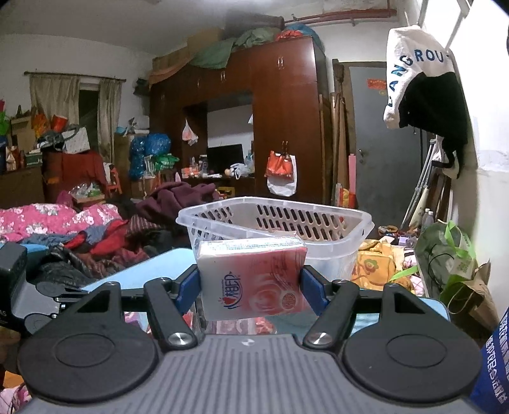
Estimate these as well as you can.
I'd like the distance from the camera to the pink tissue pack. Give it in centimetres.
12.5 centimetres, roughly.
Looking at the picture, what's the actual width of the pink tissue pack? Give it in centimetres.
Best guess: 5.4 centimetres.
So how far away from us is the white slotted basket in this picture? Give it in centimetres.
Around 39.9 centimetres.
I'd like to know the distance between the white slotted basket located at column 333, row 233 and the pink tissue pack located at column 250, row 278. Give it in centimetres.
31.0 centimetres
